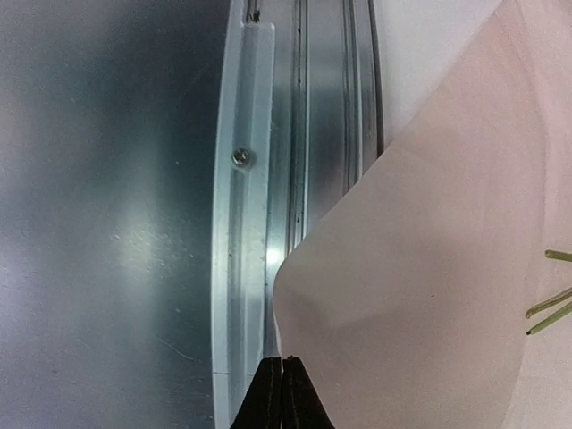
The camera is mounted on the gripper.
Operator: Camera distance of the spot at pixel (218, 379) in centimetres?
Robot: 15 cm
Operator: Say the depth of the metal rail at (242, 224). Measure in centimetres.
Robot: 16 cm
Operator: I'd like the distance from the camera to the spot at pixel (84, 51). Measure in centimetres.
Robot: 16 cm
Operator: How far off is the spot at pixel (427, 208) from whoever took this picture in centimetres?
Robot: 17 cm
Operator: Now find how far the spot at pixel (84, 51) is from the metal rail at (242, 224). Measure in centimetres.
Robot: 16 cm
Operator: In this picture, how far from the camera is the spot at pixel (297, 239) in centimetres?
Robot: 16 cm
